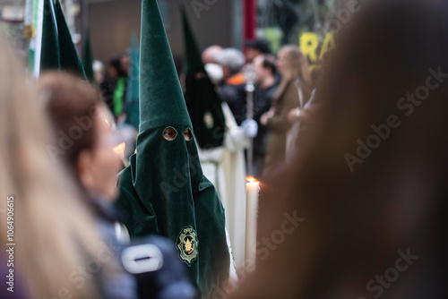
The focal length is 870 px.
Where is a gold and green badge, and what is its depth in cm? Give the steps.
Location: (188, 245)
Edges: (187, 226), (189, 266)
Apparent size = sqrt((189 - 187)^2 + (266 - 226)^2) = 40 px
Physical size ≈ 13.8 cm
Distance = focal length * physical size / apparent size = 870 * 13.8 / 40 = 300.1 cm
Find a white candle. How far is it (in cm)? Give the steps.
Location: (251, 223)
Edges: (250, 270), (253, 178)
Apparent size = sqrt((253 - 250)^2 + (270 - 178)^2) = 92 px
Physical size ≈ 29.6 cm
Distance = focal length * physical size / apparent size = 870 * 29.6 / 92 = 279.9 cm
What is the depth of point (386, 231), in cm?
216.9
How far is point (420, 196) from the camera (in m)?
2.16
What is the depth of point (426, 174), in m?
2.16
